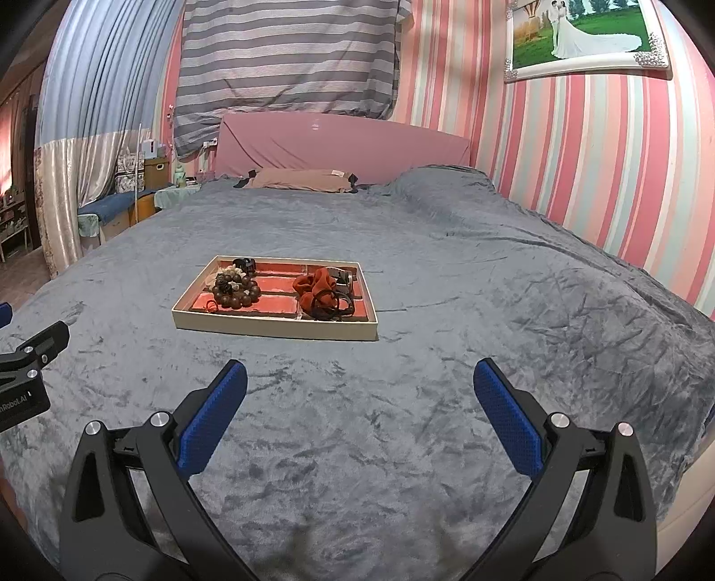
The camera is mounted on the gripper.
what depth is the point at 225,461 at 21.2 cm
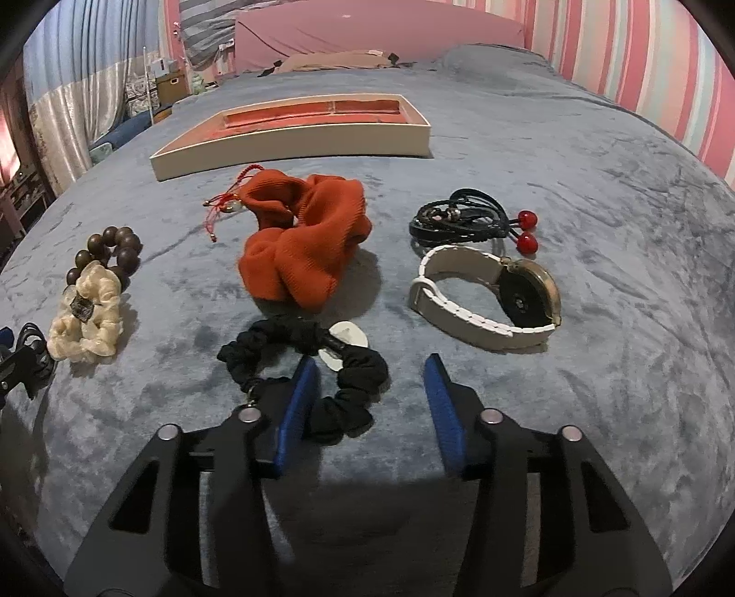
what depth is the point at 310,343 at 12.4 cm
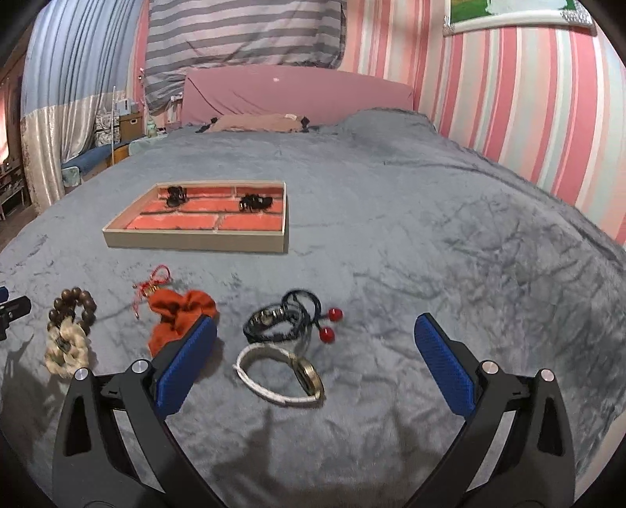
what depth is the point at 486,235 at 38.5 cm
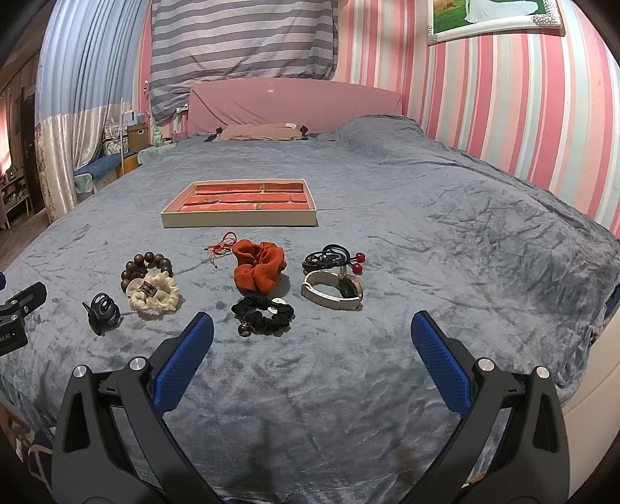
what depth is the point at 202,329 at 9.8 cm
